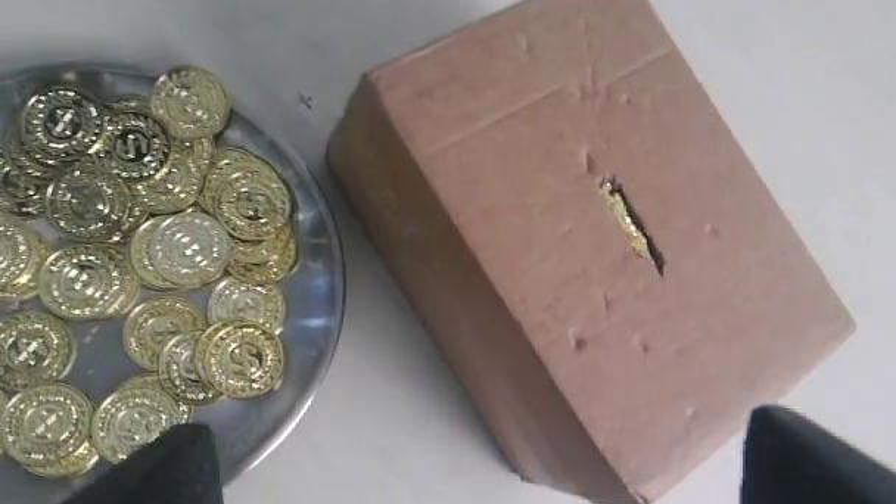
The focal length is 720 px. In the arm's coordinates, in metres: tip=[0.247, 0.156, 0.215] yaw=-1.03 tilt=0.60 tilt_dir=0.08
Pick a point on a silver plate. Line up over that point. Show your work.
Silver plate: at (251, 428)
Where the gripper would land: (315, 417)
Gap right in the picture ≈ -0.028 m
Gap up in the picture ≈ -0.004 m
Picture right, in the arm's axes = (cos(yaw), sin(yaw)) = (cos(-1.03), sin(-1.03)) = (0.515, -0.857)
Picture up, in the arm's axes = (-sin(yaw), cos(yaw)) = (0.857, 0.515)
Move = gap right * picture right + gap up * picture up = -0.028 * (0.515, -0.857) + (-0.004) * (0.857, 0.515) = (-0.018, 0.022) m
New position = tip + move = (0.247, 0.156) + (-0.018, 0.022) = (0.229, 0.178) m
Length of the move = sqrt((-0.018)^2 + 0.022^2) = 0.028 m
Lined up before the move (within 0.02 m)? 0.028 >= 0.02, so no
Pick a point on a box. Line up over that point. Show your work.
Box: at (600, 264)
Where the gripper would land: (315, 417)
Gap right in the picture ≈ 0.095 m
Gap up in the picture ≈ 0.062 m
Picture right, in the arm's axes = (cos(yaw), sin(yaw)) = (cos(-1.03), sin(-1.03)) = (0.515, -0.857)
Picture up, in the arm's axes = (-sin(yaw), cos(yaw)) = (0.857, 0.515)
Move = gap right * picture right + gap up * picture up = 0.095 * (0.515, -0.857) + 0.062 * (0.857, 0.515) = (0.102, -0.049) m
New position = tip + move = (0.247, 0.156) + (0.102, -0.049) = (0.349, 0.107) m
Length of the move = sqrt(0.102^2 + (-0.049)^2) = 0.113 m
Lined up before the move (within 0.02 m)? 0.113 >= 0.02, so no
